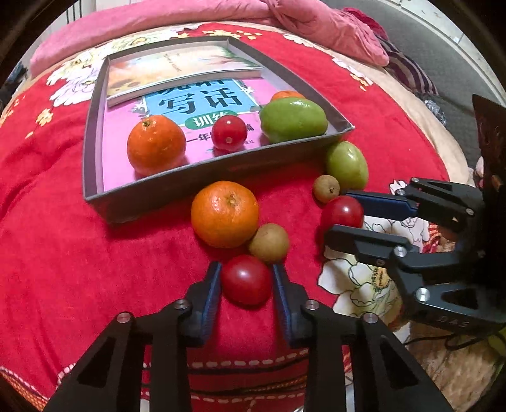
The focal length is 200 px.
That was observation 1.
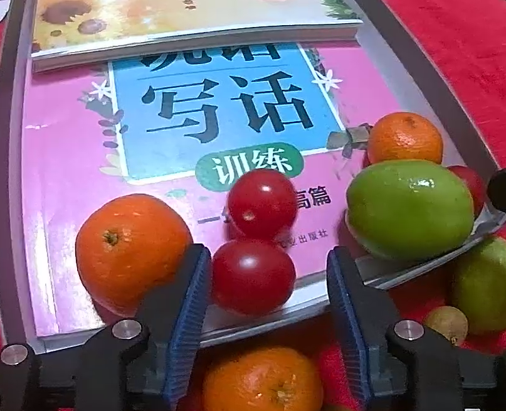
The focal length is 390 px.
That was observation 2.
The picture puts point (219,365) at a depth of 0.121 m.
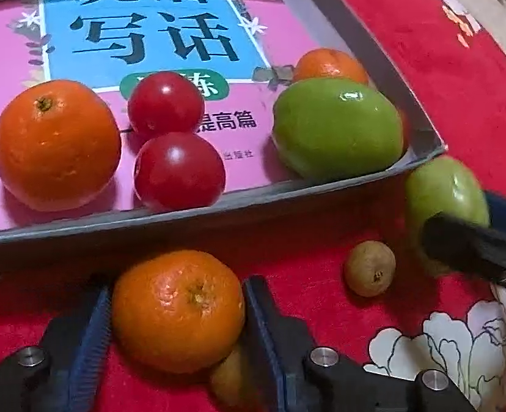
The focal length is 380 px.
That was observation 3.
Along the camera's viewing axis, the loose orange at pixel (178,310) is 0.098 m out.
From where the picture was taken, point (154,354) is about 0.098 m away.
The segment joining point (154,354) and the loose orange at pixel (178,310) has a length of 0.015 m.
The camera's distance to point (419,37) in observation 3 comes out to 0.293 m.
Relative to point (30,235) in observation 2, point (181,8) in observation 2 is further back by 0.062 m.
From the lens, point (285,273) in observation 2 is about 0.131 m away.
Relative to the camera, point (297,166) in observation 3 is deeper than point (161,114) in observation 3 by 0.021 m.
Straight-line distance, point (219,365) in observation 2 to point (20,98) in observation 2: 0.150 m.
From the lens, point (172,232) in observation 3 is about 0.110 m away.
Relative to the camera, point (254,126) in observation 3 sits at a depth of 0.166 m.
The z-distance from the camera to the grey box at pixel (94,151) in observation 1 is 0.107 m.
